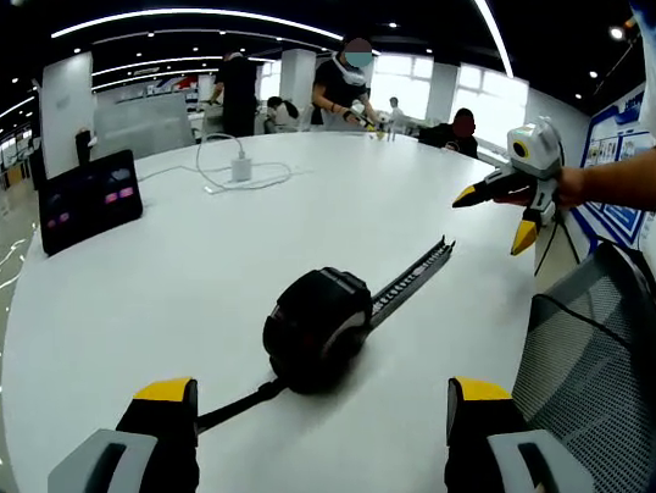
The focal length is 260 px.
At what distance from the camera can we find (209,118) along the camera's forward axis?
8.422 feet

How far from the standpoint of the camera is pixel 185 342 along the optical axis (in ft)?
0.660

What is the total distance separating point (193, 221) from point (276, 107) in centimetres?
322.5

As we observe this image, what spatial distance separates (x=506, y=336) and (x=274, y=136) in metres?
1.206

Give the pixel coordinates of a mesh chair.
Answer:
[582, 356]

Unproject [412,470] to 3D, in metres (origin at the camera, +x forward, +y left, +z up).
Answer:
(0.125, -0.061, -0.160)

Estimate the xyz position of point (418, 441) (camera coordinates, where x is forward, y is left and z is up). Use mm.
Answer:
(146, -70, -147)

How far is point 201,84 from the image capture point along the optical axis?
521.1 centimetres

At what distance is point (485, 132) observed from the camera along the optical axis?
3989 mm

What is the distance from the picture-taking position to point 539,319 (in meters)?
0.278

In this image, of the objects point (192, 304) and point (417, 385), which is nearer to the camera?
point (417, 385)

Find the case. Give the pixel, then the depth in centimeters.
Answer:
(316,327), 14.8 centimeters

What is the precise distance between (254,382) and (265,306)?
0.087 meters

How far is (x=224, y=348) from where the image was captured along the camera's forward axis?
0.204m

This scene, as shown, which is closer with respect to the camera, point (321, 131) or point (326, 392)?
point (326, 392)

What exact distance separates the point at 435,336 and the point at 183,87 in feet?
24.852

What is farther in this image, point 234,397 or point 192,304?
point 192,304

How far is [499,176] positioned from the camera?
0.983ft

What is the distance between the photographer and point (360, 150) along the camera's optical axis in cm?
102.0
